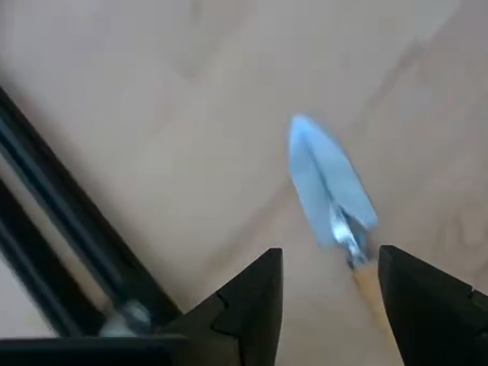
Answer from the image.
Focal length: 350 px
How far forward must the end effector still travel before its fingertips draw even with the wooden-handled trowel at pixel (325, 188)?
8.4 cm
